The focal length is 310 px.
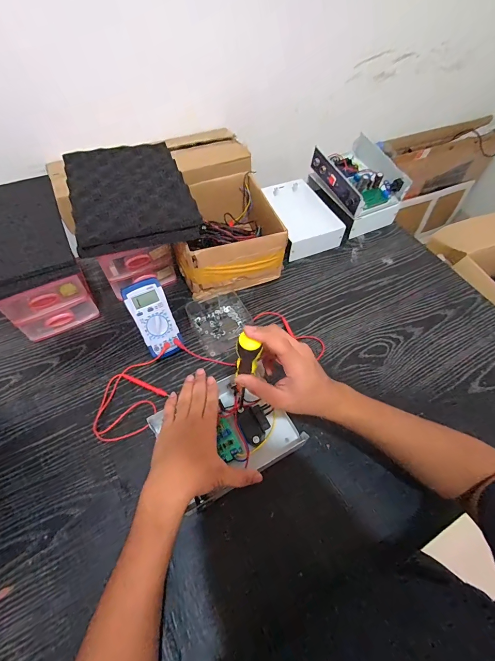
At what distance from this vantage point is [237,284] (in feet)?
2.109

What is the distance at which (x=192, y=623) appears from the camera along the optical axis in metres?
0.388

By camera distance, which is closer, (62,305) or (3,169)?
(62,305)

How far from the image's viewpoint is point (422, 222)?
1.720 meters

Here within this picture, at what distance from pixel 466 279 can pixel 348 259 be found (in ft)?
0.922

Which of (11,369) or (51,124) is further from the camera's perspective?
(51,124)

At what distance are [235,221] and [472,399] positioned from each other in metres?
0.608

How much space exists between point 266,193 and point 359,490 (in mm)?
655

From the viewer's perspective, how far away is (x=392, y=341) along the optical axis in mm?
615

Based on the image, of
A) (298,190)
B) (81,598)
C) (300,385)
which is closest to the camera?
(300,385)

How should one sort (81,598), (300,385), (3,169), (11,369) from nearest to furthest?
(300,385) < (81,598) < (11,369) < (3,169)

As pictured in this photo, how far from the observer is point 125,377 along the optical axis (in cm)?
54.8

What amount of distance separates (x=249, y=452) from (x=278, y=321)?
0.864ft

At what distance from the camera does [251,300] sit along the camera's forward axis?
646mm

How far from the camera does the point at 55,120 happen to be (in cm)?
121.4

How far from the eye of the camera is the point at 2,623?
0.383 m

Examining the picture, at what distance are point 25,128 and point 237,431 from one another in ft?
4.495

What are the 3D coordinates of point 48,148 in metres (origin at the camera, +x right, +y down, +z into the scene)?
(-0.780, -0.713, 1.213)

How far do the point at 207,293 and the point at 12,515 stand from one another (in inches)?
18.43

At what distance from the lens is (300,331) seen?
0.617m

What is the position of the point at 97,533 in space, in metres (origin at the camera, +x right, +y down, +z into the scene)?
(-0.212, 0.287, 0.437)

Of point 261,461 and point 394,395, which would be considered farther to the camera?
point 394,395

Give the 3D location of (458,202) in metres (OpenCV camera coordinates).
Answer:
(1.231, -0.748, 1.805)
